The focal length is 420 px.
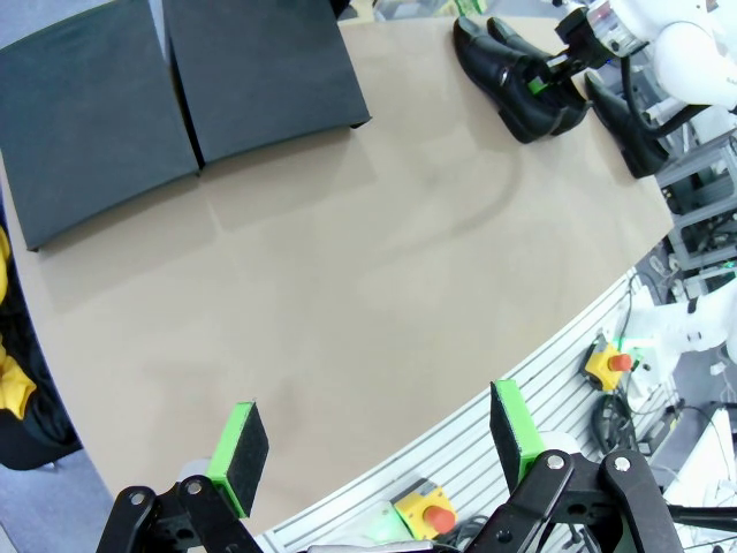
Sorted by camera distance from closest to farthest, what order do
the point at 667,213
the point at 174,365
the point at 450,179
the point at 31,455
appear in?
1. the point at 174,365
2. the point at 450,179
3. the point at 31,455
4. the point at 667,213

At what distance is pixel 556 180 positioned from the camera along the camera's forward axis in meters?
0.687

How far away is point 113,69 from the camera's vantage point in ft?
1.167

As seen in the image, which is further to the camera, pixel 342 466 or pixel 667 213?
pixel 667 213

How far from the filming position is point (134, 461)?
1.256 ft

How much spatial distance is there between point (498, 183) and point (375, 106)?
8.89 inches

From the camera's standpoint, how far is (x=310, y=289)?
495 mm

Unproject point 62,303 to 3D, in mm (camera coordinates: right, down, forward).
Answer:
(-349, 24, 385)

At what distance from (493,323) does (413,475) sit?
0.920ft

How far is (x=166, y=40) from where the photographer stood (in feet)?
1.308

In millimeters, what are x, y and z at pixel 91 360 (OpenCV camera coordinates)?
(-309, 86, 388)

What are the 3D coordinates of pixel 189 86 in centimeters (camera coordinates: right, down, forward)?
(-20.1, -21.8, 40.2)

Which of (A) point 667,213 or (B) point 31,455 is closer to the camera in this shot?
(B) point 31,455

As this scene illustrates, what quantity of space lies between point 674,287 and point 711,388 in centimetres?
69.8

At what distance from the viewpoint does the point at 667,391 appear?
88.8 centimetres

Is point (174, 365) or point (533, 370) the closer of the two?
point (174, 365)

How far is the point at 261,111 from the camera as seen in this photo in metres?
0.442

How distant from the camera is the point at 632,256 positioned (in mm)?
734

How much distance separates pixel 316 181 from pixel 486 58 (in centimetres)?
38.3

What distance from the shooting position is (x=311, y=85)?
0.466 meters

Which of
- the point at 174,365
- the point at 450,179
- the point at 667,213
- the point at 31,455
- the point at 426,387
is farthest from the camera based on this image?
the point at 667,213

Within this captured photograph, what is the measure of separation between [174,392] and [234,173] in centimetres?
27.0

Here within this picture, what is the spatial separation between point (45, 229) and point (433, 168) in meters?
0.512
